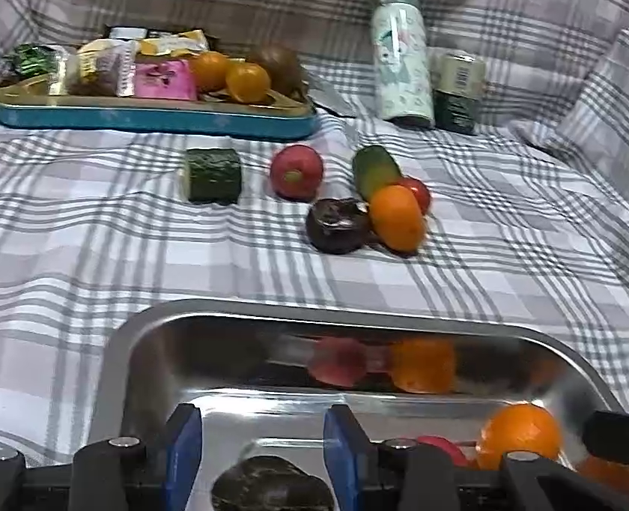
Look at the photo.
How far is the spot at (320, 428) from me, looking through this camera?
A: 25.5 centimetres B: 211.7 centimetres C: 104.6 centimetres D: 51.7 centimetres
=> A
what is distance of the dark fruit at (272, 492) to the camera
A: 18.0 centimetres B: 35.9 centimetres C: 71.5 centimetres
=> A
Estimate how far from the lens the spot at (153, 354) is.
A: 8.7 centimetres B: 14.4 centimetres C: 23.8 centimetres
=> C
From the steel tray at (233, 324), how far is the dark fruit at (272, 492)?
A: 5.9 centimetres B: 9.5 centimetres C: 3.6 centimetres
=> B
